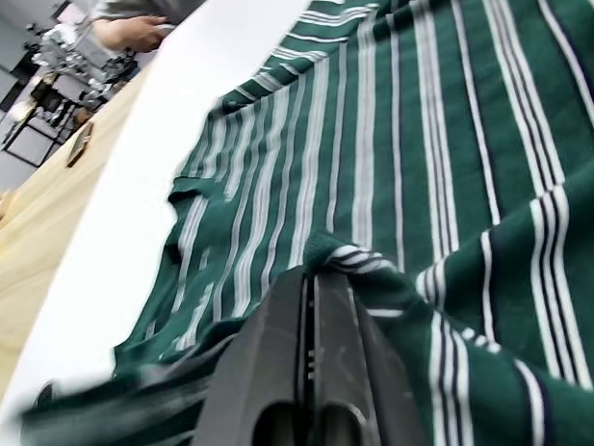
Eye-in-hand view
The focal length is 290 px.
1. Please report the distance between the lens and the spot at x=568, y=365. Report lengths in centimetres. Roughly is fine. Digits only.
8
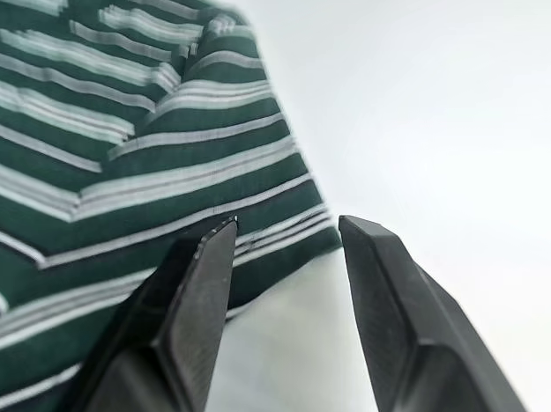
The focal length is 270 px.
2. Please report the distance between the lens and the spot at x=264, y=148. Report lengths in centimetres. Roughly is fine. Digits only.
13
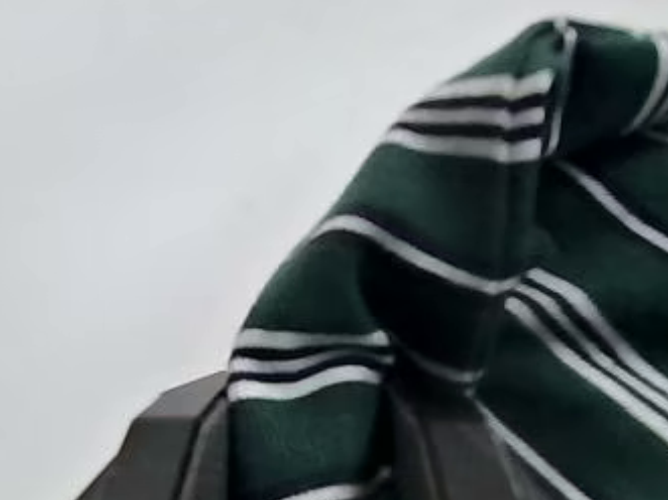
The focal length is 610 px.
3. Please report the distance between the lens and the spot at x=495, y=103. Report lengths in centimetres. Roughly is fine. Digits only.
9
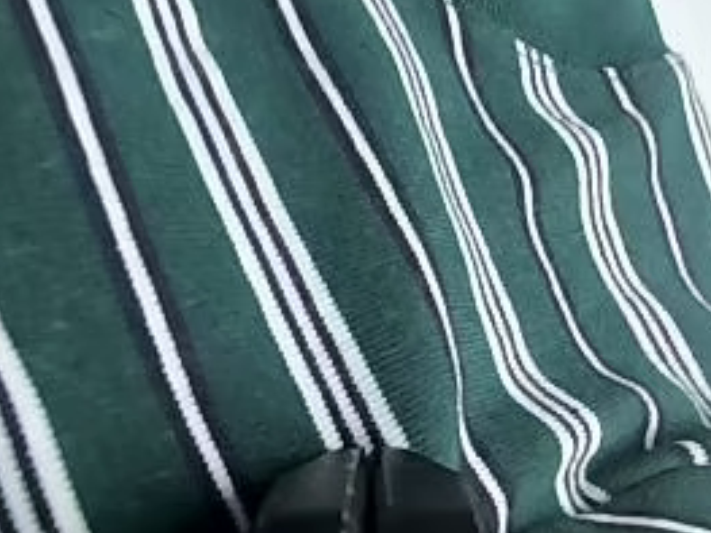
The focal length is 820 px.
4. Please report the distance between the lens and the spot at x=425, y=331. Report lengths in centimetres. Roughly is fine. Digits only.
12
